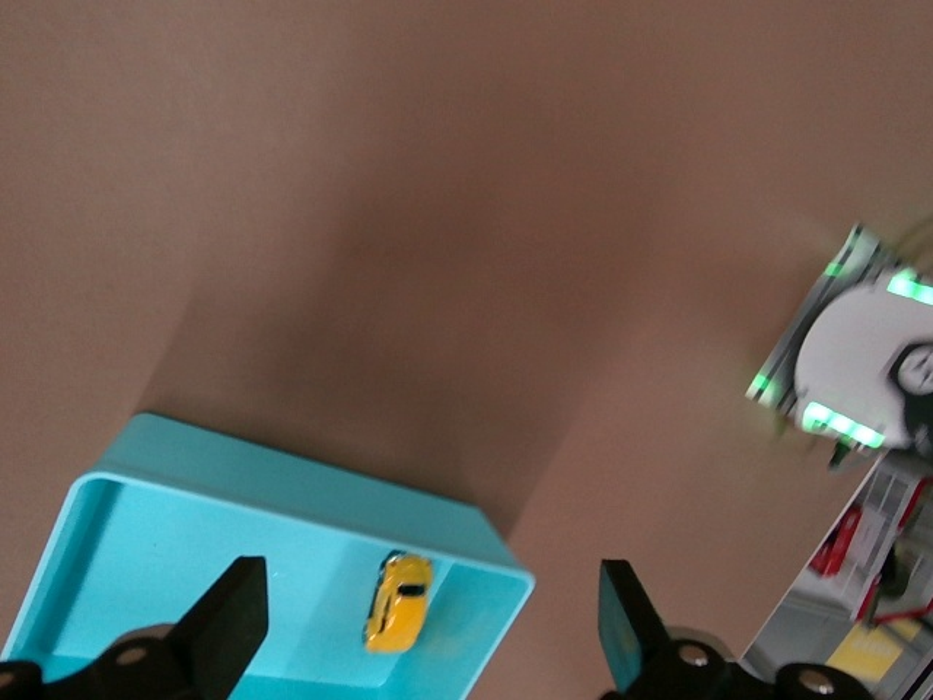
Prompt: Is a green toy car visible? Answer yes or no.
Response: no

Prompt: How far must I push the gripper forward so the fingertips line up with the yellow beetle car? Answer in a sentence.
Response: I'd say 30.8cm.

